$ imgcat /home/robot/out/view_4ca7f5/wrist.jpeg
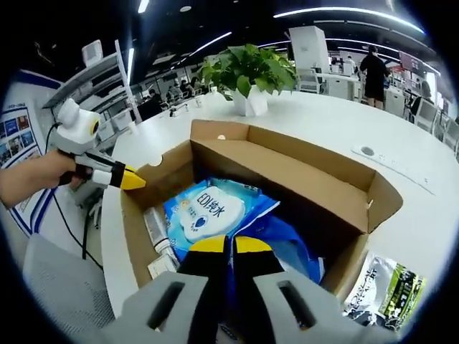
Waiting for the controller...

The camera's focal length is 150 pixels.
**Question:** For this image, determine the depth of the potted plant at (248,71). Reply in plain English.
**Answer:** Roughly 0.437m.

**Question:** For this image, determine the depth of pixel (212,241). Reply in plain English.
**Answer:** 0.097m, roughly.

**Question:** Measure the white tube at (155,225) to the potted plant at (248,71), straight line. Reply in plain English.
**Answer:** My estimate is 0.513m.

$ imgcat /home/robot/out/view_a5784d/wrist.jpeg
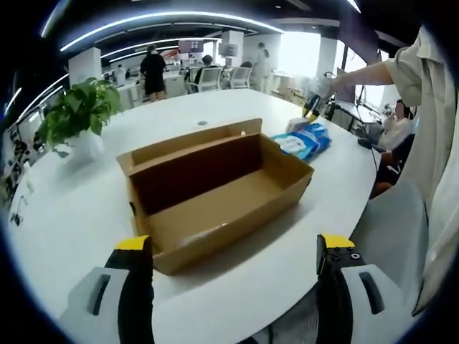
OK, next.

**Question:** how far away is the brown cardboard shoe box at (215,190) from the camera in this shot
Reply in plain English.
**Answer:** Looks like 0.316m.

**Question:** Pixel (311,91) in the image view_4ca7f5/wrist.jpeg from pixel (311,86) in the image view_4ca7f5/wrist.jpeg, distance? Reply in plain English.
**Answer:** Roughly 0.109m in a straight line.

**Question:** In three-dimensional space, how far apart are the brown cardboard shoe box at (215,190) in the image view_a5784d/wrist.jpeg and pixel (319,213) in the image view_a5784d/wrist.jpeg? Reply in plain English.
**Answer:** They're about 0.229m apart.

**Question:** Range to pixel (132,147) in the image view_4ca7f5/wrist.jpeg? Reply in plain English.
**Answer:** It's 0.662m away.

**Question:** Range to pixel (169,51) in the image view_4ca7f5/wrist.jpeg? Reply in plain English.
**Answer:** It's 4.044m away.

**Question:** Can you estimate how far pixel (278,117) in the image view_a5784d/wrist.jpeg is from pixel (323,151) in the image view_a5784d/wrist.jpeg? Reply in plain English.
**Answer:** They're about 0.292m apart.

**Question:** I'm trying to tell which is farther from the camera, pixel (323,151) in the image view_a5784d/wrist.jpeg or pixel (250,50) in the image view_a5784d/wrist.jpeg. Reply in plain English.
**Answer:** The more distant is pixel (250,50) in the image view_a5784d/wrist.jpeg.

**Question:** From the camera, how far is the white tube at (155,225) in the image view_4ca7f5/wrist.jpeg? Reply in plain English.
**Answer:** I'd estimate 0.198m.

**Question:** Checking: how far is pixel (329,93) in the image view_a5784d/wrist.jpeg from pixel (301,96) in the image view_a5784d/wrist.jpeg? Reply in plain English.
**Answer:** Somewhere around 4.419m.

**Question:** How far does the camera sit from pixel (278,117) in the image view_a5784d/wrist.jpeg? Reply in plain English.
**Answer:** About 0.669m.

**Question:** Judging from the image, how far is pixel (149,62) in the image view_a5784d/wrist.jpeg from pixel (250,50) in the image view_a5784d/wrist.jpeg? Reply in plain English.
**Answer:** About 4.677m, straight-line.

